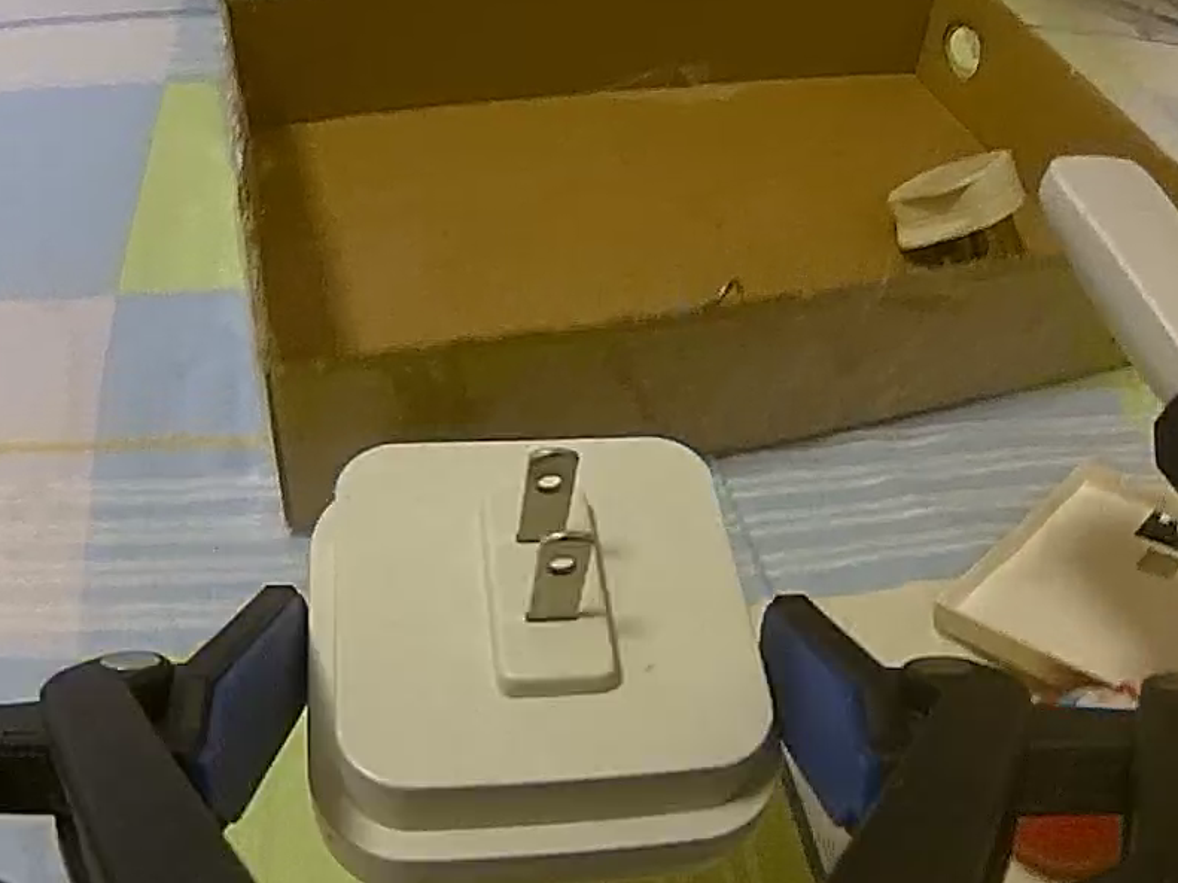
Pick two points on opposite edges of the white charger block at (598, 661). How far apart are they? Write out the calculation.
Physical span: about 5.3 cm
Edge pixels: (311, 671), (756, 656)
Apparent span = sqrt((756 - 311)^2 + (671 - 656)^2) = 445 px
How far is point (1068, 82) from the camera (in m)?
0.419
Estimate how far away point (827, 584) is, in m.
0.302
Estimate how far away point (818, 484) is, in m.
0.329
